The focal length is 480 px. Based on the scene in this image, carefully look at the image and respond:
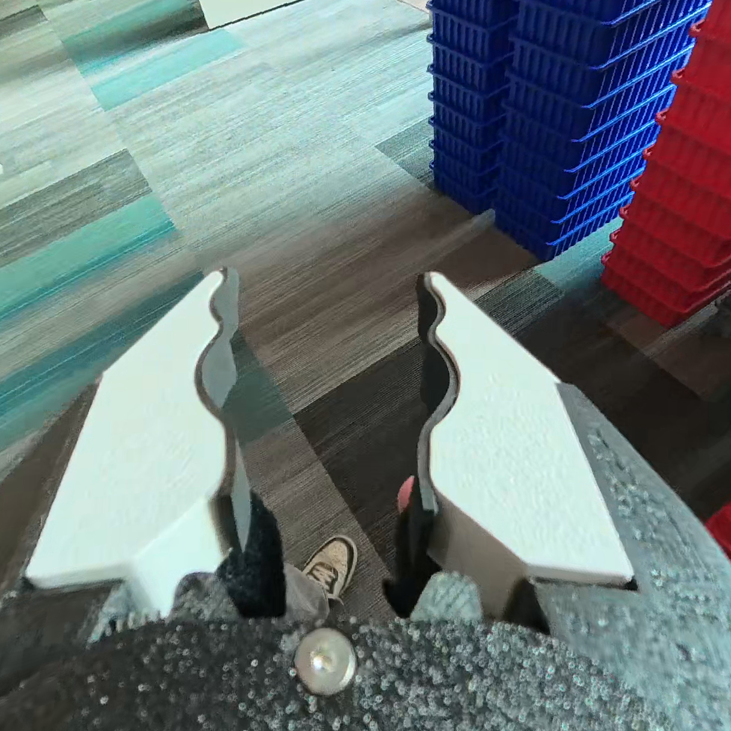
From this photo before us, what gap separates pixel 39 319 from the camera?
1783 millimetres

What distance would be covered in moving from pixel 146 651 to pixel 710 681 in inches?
2.34

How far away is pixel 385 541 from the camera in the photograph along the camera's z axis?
1254 millimetres

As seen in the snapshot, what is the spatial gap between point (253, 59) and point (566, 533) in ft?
10.467

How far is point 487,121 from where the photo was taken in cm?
144.1

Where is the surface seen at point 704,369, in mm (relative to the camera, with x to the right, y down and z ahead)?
(904, -7, 1377)

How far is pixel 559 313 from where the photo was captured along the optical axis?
4.987 ft

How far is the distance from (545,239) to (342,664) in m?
1.644

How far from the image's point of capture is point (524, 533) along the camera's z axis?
7.0 centimetres

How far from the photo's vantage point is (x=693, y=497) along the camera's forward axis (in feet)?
4.020

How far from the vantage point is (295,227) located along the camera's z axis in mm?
1864

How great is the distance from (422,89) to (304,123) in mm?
588

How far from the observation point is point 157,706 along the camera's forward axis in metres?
0.048

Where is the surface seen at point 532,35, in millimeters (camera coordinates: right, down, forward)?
(400, -807, 1133)

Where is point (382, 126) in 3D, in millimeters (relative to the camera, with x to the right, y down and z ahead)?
(70, -1106, 2126)

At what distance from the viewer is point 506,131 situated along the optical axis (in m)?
1.395
